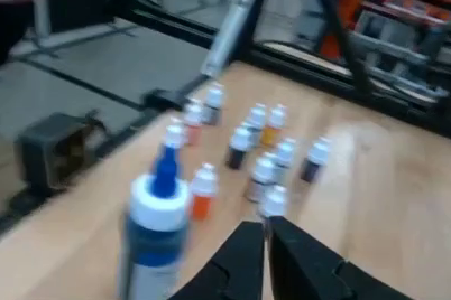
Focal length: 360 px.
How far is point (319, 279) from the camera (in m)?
0.067
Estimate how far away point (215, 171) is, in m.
0.358
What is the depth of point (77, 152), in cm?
28.4
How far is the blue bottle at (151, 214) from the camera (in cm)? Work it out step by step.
Actual size: about 2.9 cm
Endpoints: (127, 212), (188, 218)
Apparent size = sqrt((188 - 127)^2 + (218 - 212)^2) = 61 px
Distance from the camera = focal length * actual size / apparent size = 360 * 2.9 / 61 = 17.1 cm
